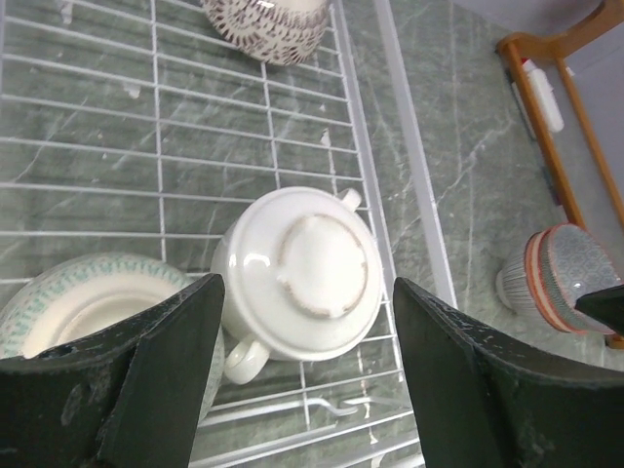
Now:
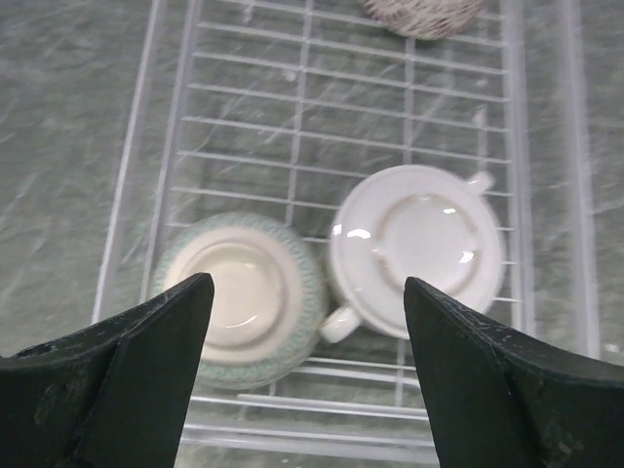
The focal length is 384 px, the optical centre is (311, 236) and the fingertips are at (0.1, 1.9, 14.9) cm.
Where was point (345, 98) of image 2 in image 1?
[199, 119]
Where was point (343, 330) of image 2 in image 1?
[258, 364]
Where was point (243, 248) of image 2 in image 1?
[138, 298]
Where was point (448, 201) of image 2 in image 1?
[334, 219]
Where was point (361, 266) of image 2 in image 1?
[263, 295]
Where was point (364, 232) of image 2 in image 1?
[262, 259]
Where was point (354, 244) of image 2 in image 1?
[253, 273]
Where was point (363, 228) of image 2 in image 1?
[261, 255]
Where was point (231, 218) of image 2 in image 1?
[105, 264]
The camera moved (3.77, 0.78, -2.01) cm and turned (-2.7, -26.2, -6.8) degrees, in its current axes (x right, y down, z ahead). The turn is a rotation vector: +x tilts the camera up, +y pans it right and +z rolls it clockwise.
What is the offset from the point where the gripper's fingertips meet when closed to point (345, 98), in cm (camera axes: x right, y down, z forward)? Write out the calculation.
In image 1: (199, 119)
Lens distortion: small
Corrected for the turn = (199, 119) rotated by (2.7, 26.2, 6.8) degrees = (393, 99)
Shift in x = 393 - 345 = 48 px
Pixels from centre = 393 - 311 = 82 px
Depth = (focal length * move right - pixels from centre * move ahead) / shift = (384 * 3.77 - 82 * (-2.01)) / 48 = (1447.68 - (-164.82)) / 48 = 1612.5 / 48 = 33.6 cm
Right of the camera = (x - centre x) * depth / focal length = (345 - 311) * 33.6 / 384 = 3.0 cm
Down from the camera = (y - centre y) * depth / focal length = (98 - 236) * 33.6 / 384 = -12.1 cm
From the fingertips = (right, down, depth) - fingertips = (3.0, -12.1, 33.6) - (0.1, 1.9, 14.9) = (2.9, -14.0, 18.7) cm
Is that point where the fingertips would close? no
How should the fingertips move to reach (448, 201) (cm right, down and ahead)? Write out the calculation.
In image 1: (334, 219)
Lens distortion: small
Corrected for the turn = (334, 219) rotated by (2.7, 26.2, 6.8) degrees = (533, 212)
Shift in x = 533 - 448 = 85 px
Pixels from centre = 533 - 311 = 222 px
Depth = (focal length * move right - pixels from centre * move ahead) / shift = (384 * 3.77 - 222 * (-2.01)) / 85 = (1447.68 - (-446.22)) / 85 = 1893.9 / 85 = 22.3 cm
Right of the camera = (x - centre x) * depth / focal length = (448 - 311) * 22.3 / 384 = 8.0 cm
Down from the camera = (y - centre y) * depth / focal length = (201 - 236) * 22.3 / 384 = -2.0 cm
From the fingertips = (right, down, depth) - fingertips = (8.0, -2.0, 22.3) - (0.1, 1.9, 14.9) = (7.9, -3.9, 7.4) cm
Is that point where the fingertips would close? no
